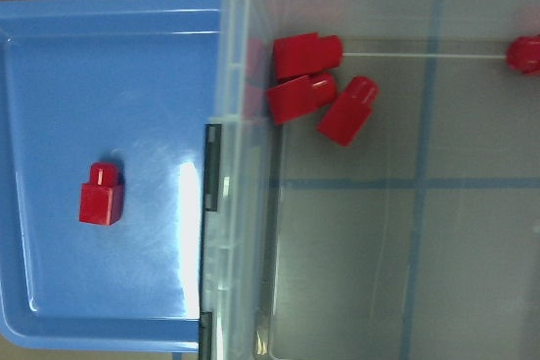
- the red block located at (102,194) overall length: 0.059 meters
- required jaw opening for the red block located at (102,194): 0.040 meters
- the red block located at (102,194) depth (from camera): 0.426 meters
